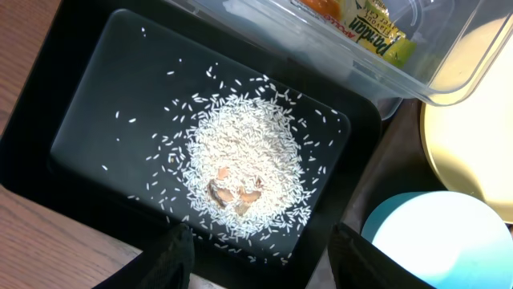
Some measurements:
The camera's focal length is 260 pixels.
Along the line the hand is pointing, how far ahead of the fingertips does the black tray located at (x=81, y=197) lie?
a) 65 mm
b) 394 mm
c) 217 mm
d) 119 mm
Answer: d)
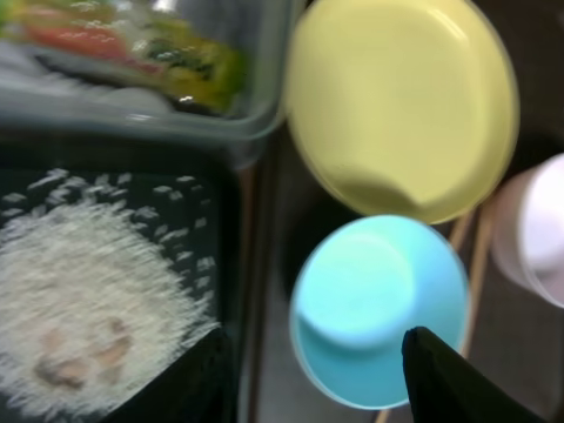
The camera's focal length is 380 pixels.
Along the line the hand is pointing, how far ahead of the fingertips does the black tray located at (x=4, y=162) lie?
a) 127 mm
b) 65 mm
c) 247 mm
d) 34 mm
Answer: a)
